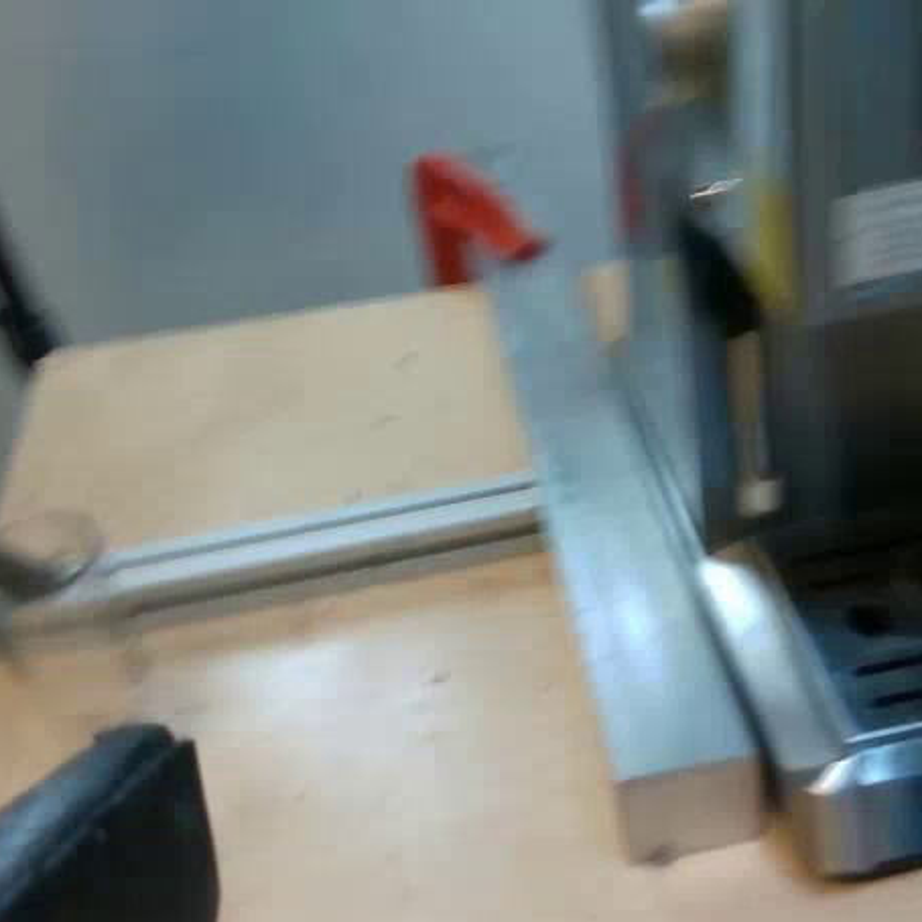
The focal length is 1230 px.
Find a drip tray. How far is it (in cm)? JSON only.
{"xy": [914, 654], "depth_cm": 45.1}
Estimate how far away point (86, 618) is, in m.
0.453
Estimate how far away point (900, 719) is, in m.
0.428
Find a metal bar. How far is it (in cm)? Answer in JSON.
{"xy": [206, 569], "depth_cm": 57.1}
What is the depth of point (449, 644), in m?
0.556
